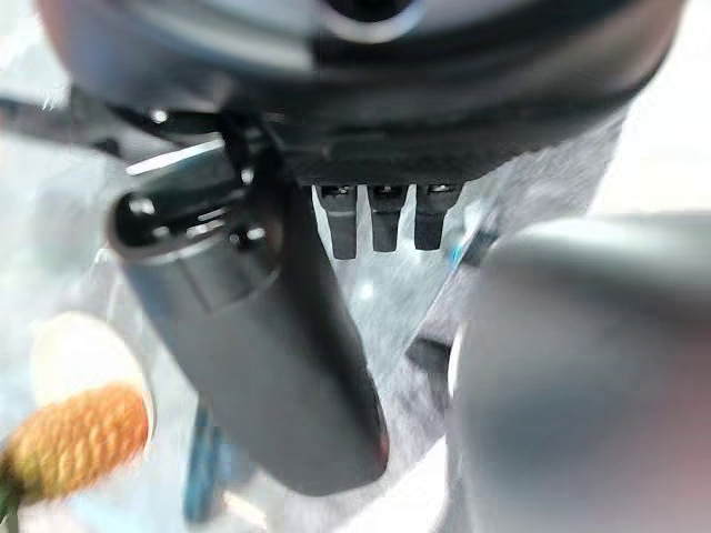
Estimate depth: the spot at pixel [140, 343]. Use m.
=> 0.376 meters
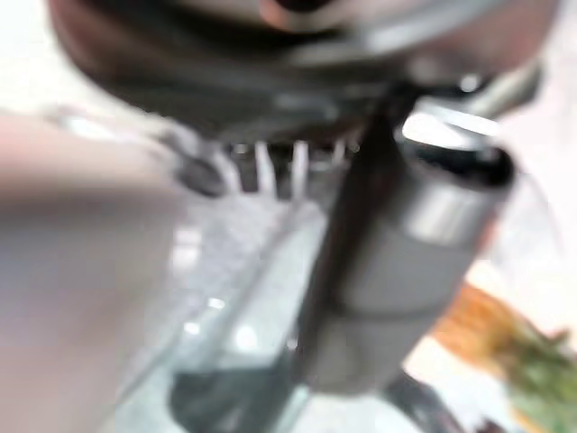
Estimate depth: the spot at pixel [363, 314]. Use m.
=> 0.060 meters
